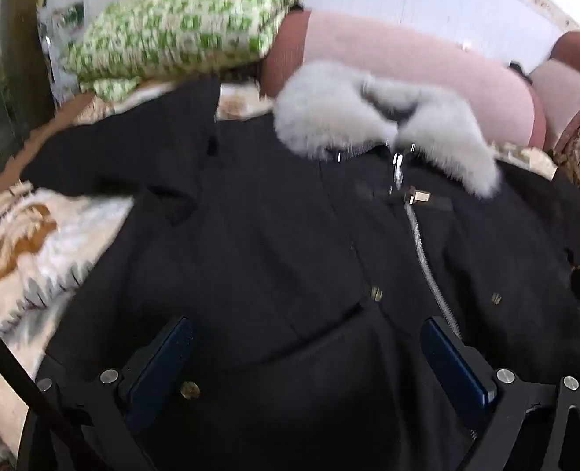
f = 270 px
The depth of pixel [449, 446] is 110mm.
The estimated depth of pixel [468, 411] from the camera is 57mm.
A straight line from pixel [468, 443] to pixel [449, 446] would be 17mm long.
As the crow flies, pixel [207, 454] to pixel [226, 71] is 578mm.
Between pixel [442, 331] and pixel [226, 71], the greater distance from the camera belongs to pixel [226, 71].
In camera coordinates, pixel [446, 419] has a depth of 124mm.
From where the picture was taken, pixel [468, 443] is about 109mm away.
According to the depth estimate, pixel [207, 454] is 107mm from the camera.
